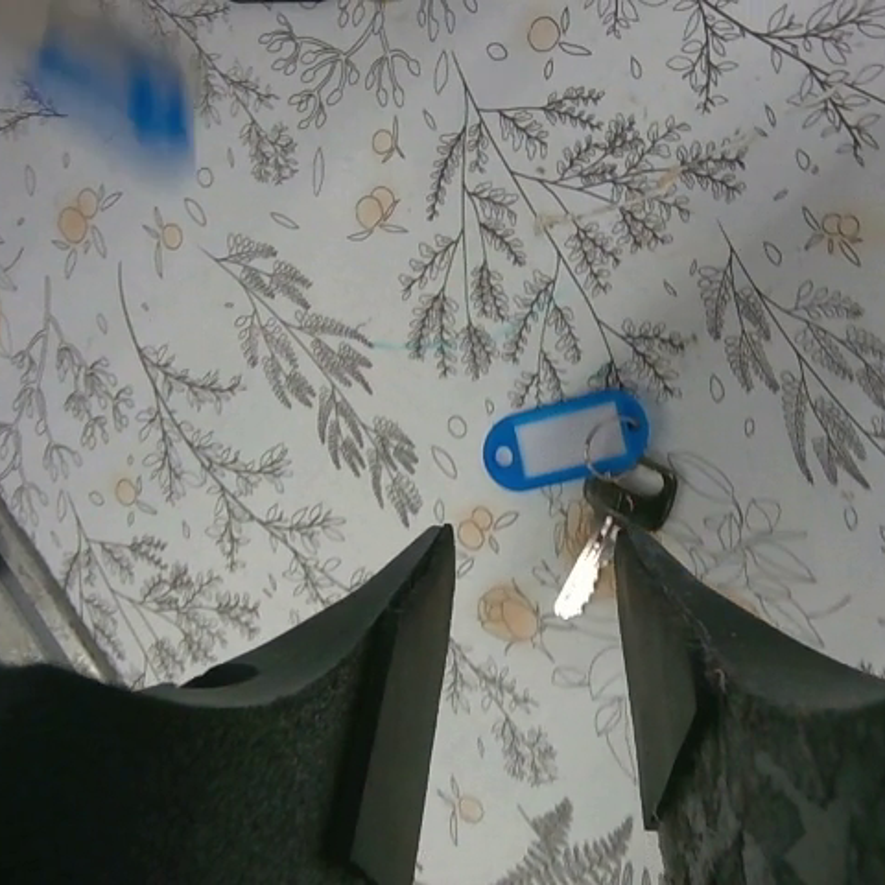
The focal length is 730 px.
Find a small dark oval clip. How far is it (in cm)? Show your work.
Location: (633, 507)
Edge pixels: (588, 477), (673, 501)
Span in pixels = sqrt((673 - 588)^2 + (501 - 477)^2) = 88 px
True span ≈ 2.4 cm
Distance = focal length * true span / span in pixels = 730 * 2.4 / 88 = 19.9 cm
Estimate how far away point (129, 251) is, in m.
0.240
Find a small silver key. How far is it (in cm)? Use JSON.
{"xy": [576, 594], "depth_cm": 20.7}
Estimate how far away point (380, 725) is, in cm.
7.9
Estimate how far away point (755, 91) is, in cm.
18.1
